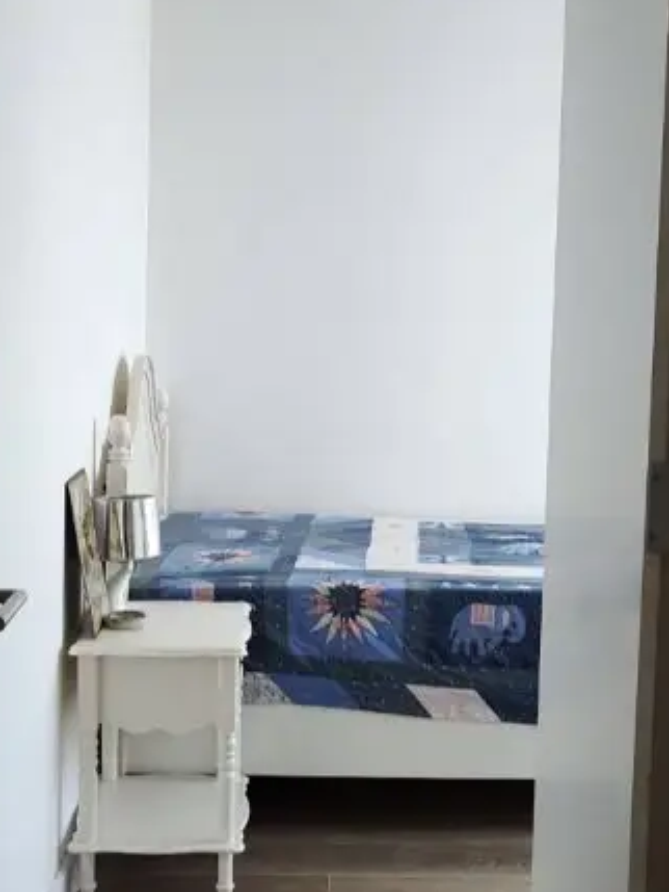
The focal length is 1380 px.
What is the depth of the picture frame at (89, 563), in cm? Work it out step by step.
Endpoints: (76, 471), (96, 635)
Real size ≈ 37.3 cm
Apparent size = √((96 - 76)² + (635 - 471)²) = 165 px
Distance from the camera = focal length × real size / apparent size = 1380 × 37.3 / 165 = 312.0 cm
